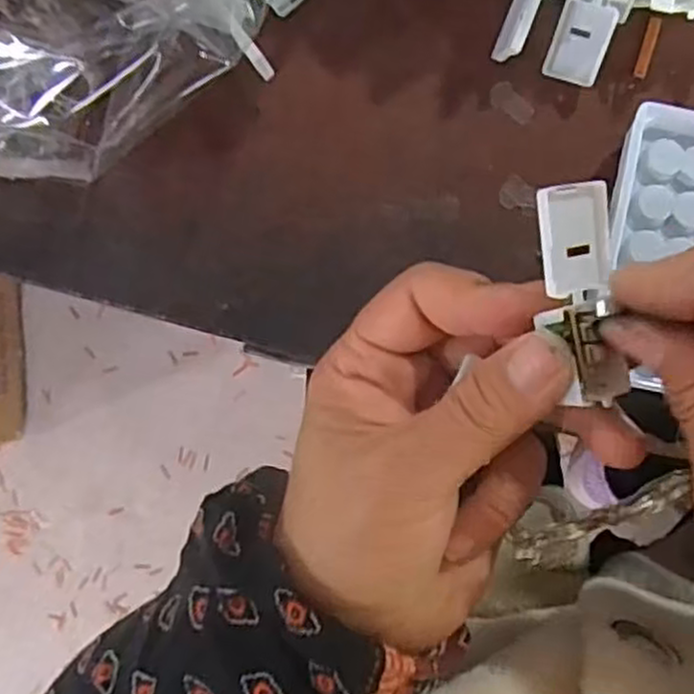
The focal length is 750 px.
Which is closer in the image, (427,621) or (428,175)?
(427,621)

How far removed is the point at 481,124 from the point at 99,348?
86.9 cm

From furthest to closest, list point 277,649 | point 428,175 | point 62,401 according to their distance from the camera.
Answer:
point 62,401 > point 428,175 > point 277,649

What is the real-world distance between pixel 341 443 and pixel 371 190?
0.11 meters

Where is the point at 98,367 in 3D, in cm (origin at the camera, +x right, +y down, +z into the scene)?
(-33.3, 2.8, 105.2)

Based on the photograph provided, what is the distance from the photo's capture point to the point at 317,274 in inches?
11.12

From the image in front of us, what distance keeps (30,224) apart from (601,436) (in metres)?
0.23

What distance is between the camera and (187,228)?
0.28 meters

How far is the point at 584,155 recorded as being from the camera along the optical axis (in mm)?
269

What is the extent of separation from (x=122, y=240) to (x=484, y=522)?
0.555 ft

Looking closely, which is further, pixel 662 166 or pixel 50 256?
pixel 50 256

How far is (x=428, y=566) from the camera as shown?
0.21m

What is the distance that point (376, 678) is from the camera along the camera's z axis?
0.20 m

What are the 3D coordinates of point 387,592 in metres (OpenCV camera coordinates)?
(0.012, 0.068, 0.209)

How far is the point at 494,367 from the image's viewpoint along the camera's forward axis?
0.620 feet

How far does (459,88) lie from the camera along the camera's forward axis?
10.79 inches

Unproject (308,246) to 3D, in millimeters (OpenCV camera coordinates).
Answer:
(-14, -37, 283)

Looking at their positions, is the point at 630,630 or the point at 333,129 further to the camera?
the point at 333,129

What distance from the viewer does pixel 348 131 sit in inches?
11.00

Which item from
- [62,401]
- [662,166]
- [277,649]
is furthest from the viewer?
[62,401]

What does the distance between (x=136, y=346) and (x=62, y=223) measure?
2.562ft

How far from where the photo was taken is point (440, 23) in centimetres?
27.5
